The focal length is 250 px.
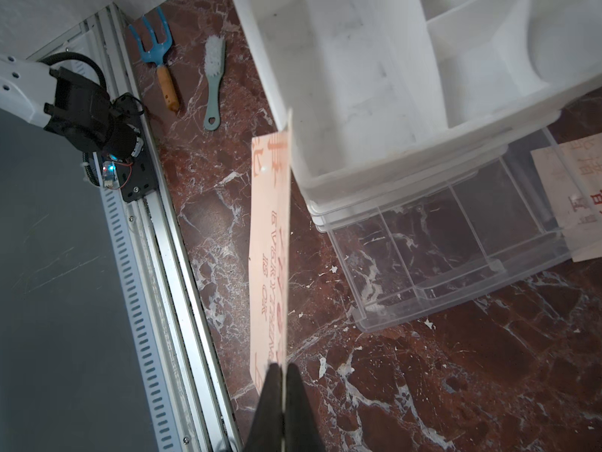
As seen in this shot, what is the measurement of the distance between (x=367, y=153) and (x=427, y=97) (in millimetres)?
50

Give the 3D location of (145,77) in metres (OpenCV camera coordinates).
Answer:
(-0.308, -0.272, 0.476)

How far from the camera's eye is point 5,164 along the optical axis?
1.625 ft

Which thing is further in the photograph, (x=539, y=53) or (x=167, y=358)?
(x=167, y=358)

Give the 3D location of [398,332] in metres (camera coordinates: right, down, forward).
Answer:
(0.135, 0.139, 0.369)

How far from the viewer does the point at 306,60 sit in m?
0.211

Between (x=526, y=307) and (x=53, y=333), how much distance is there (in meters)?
0.762

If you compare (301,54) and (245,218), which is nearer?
(301,54)

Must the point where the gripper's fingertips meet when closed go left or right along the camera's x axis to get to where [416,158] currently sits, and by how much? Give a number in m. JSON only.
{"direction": "right", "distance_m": 0.087}

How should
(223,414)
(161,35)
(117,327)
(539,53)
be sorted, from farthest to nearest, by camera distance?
(161,35)
(117,327)
(223,414)
(539,53)

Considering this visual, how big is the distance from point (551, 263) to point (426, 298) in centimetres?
15.6

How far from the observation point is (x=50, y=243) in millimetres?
457

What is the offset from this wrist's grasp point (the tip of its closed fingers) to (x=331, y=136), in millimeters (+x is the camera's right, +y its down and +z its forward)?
(30, -116, 106)

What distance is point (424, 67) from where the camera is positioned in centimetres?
17.3

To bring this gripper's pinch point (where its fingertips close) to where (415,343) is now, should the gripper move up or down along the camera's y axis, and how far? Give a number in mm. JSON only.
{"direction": "down", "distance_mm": 100}

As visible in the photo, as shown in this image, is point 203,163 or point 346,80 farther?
point 203,163

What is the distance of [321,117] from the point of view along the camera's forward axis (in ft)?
0.668

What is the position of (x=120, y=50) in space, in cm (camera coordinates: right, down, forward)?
(-37.1, -33.5, 49.1)

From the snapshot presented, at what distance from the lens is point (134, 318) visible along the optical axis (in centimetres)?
41.6

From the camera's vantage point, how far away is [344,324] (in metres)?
0.378

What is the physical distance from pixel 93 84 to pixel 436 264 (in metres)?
0.551

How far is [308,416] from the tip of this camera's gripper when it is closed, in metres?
0.028

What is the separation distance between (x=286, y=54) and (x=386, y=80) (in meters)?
0.085

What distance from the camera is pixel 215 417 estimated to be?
38.0 centimetres

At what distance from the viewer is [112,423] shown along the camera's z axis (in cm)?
39.9

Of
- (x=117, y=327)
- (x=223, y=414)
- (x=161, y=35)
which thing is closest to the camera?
(x=223, y=414)

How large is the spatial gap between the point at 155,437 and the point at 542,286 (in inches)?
23.55
